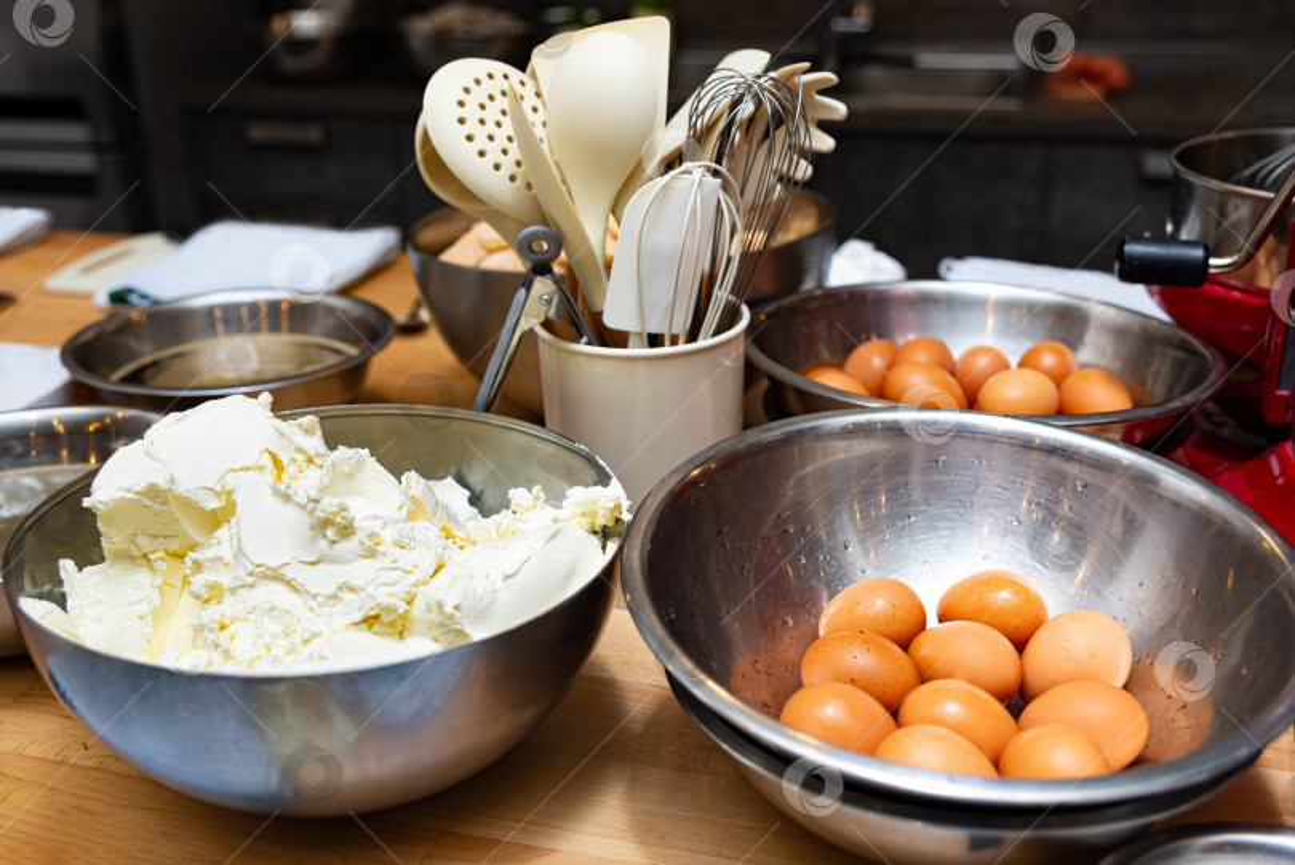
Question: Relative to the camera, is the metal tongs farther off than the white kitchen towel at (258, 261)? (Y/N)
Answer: N.

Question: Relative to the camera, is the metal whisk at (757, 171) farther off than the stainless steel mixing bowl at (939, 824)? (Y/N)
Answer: Y.

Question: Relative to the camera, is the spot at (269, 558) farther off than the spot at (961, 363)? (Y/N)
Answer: N.

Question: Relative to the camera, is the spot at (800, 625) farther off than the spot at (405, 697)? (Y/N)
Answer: Y.

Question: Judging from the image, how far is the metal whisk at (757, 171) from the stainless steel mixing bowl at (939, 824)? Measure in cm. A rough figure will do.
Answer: Approx. 47 cm.

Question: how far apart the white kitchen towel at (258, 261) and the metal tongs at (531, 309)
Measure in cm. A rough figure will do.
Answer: Approx. 56 cm.

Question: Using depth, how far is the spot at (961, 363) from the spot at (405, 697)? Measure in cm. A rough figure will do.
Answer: Approx. 52 cm.

